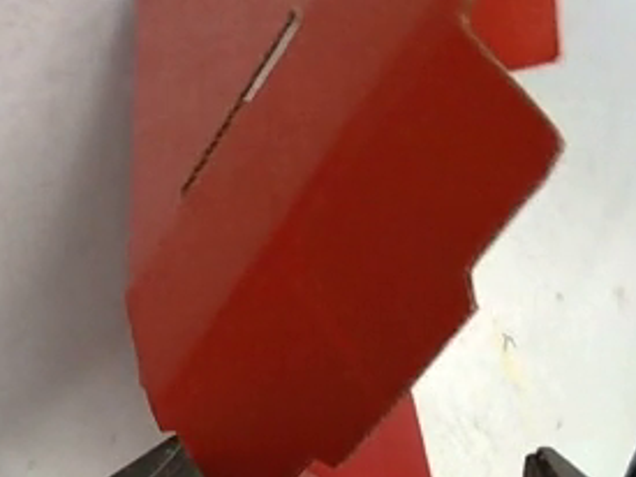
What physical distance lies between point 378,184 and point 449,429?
0.738 feet

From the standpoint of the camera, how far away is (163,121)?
0.674 feet

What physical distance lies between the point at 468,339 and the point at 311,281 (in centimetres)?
22.5

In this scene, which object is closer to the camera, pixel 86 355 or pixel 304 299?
pixel 304 299

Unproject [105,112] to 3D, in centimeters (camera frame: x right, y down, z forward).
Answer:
(-5.8, -3.4, 26.3)

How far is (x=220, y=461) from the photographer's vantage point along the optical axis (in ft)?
0.494

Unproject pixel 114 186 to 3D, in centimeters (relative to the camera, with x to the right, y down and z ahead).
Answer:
(-5.6, -1.4, 26.1)

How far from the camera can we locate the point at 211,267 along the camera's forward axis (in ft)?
0.505

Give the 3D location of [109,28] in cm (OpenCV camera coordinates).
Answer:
(-5.8, -5.8, 27.0)

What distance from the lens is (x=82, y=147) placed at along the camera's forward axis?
0.257 metres

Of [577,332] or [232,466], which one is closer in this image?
[232,466]

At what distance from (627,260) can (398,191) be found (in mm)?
348

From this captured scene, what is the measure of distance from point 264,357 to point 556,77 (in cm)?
31.9

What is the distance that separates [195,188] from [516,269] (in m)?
0.235

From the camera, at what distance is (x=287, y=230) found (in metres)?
0.137

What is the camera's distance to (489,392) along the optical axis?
0.355 meters

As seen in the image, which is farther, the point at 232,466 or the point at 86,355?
the point at 86,355

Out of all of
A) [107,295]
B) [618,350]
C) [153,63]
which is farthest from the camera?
[618,350]

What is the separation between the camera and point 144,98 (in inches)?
8.96

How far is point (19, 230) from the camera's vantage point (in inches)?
9.44

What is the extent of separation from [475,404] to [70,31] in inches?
7.70

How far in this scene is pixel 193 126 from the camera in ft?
0.610

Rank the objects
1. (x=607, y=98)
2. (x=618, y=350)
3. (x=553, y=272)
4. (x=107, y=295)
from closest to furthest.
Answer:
(x=107, y=295) → (x=553, y=272) → (x=618, y=350) → (x=607, y=98)
